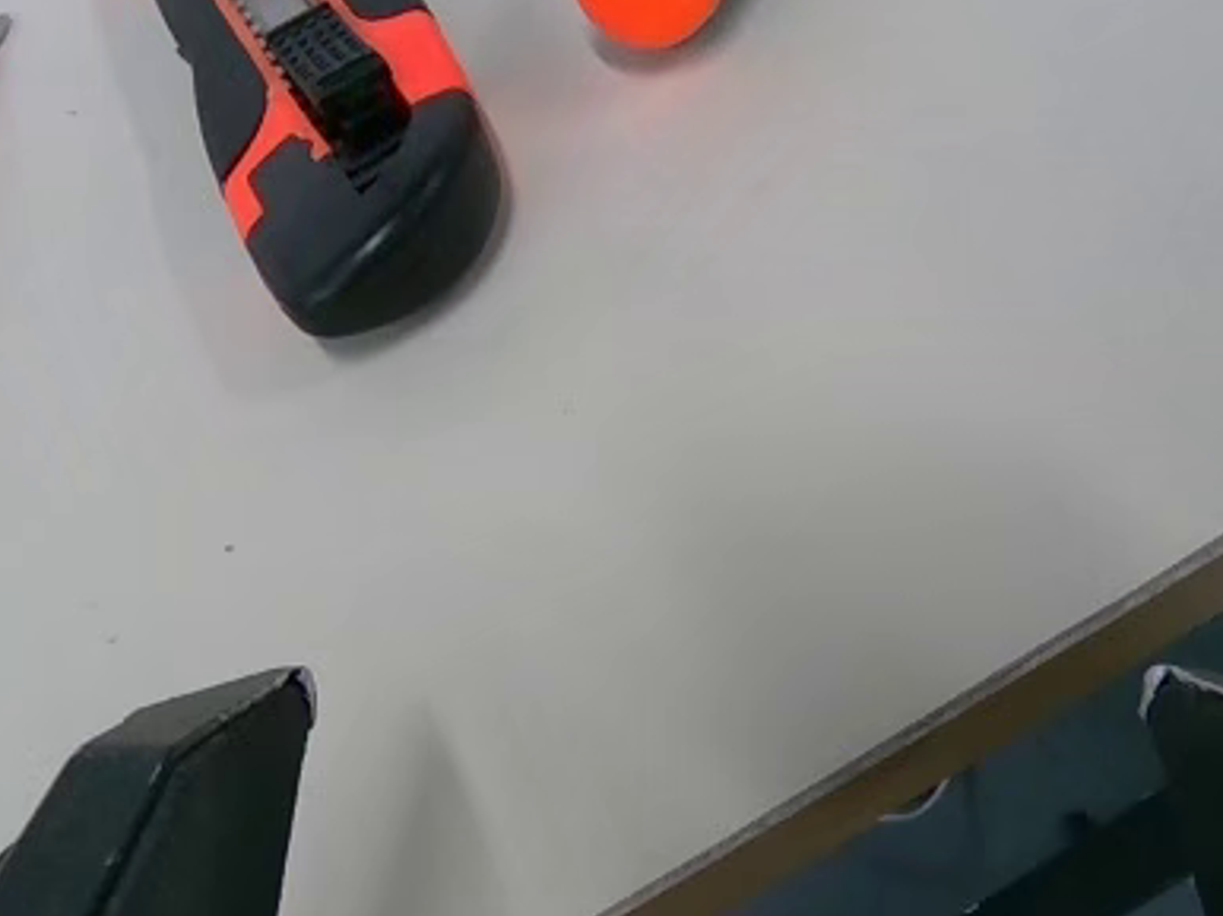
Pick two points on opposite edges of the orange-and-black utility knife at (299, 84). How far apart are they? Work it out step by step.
True size ≈ 3.5 cm
Endpoints: (201, 122), (438, 31)
Apparent size = √((438 − 201)² + (122 − 31)²) = 254 px
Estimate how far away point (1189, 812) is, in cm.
9.7
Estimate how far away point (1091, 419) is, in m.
0.13
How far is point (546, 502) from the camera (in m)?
0.14
